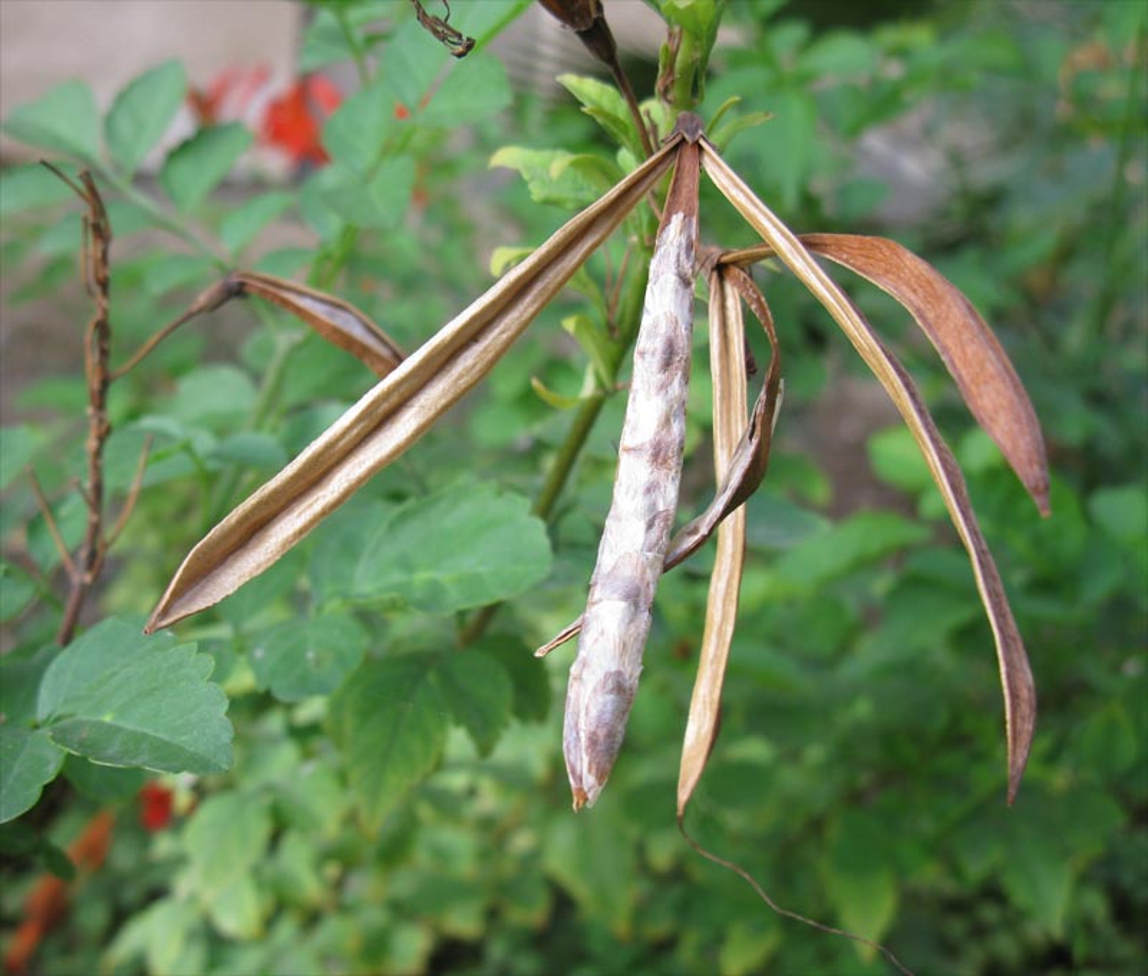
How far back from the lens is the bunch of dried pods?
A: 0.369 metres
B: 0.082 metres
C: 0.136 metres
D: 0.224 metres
D
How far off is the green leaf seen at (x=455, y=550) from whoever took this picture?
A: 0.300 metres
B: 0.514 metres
A
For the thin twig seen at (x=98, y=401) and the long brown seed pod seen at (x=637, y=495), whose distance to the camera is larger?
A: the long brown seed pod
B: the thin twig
B
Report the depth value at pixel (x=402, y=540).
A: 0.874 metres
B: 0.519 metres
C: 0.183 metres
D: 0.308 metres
D
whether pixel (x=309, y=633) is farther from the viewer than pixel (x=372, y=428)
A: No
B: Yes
B
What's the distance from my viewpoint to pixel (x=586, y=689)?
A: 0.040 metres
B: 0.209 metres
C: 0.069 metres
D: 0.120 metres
B
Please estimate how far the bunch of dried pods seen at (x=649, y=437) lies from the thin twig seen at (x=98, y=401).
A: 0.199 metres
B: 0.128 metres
B
